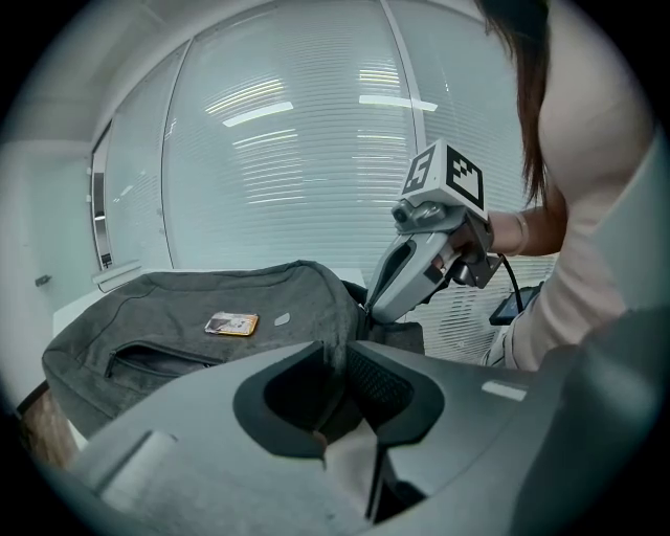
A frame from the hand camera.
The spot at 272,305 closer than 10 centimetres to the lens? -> No.
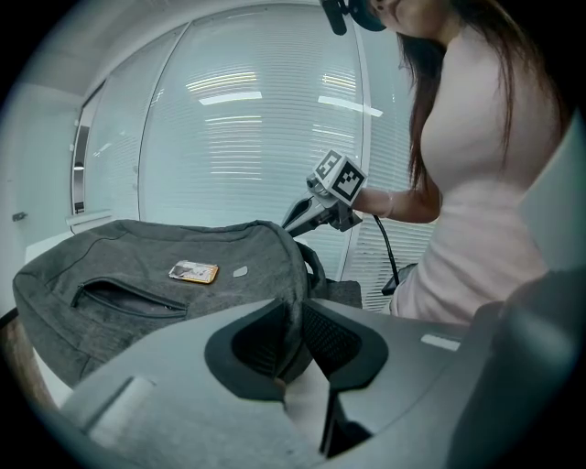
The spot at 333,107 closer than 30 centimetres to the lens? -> No.
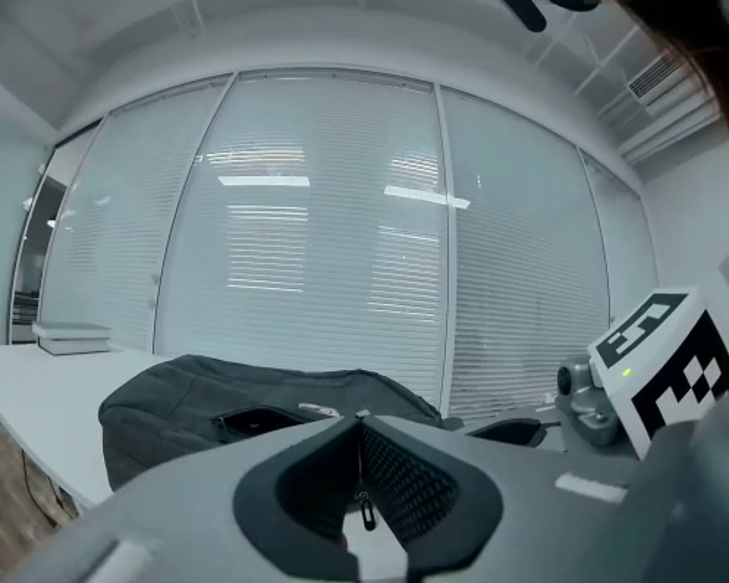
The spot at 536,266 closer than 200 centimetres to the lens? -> Yes.
